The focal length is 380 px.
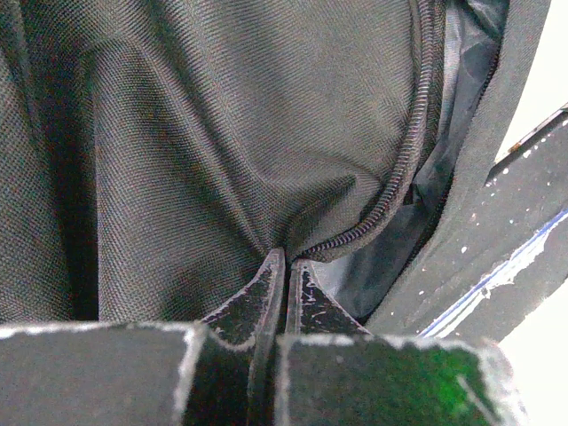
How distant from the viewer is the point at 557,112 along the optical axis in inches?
9.84

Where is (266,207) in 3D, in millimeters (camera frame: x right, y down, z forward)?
(-8, -3, 176)

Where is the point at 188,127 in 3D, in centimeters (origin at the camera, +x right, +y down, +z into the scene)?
(-3.7, -3.4, 15.3)

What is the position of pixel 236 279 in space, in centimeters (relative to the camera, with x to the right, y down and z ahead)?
(-2.2, 3.0, 17.8)

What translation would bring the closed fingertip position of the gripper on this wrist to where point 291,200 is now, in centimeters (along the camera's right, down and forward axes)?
(0.0, -2.4, 3.1)

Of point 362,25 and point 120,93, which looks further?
point 362,25

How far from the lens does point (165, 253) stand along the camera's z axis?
155mm

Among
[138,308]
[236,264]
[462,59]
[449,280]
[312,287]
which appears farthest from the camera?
[449,280]

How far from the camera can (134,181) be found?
0.480 ft

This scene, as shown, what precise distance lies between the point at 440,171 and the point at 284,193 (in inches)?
4.12

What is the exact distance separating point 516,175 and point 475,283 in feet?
0.261

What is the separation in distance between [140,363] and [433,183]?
0.718 feet

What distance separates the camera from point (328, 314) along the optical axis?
0.280 feet

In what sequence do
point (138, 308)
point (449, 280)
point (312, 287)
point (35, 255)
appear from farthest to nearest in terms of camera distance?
point (449, 280)
point (138, 308)
point (35, 255)
point (312, 287)

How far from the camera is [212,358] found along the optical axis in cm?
4.0

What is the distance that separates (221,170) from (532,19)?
184mm

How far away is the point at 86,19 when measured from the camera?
13.4 centimetres

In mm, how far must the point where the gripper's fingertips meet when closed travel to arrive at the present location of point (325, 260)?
50

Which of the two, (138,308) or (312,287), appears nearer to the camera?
(312,287)

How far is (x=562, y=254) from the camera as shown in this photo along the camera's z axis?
27.6 cm

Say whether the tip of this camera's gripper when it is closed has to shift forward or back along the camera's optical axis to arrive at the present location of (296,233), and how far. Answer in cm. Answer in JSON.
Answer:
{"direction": "forward", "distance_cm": 3.8}

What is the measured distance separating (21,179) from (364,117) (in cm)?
14.4

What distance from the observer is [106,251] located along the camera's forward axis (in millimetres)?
144

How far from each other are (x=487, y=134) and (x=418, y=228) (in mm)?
66

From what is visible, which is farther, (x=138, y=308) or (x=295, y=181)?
(x=295, y=181)

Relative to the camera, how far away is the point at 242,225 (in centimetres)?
17.2

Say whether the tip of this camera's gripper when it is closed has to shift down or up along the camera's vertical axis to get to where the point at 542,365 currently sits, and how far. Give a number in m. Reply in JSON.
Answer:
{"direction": "down", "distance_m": 0.106}
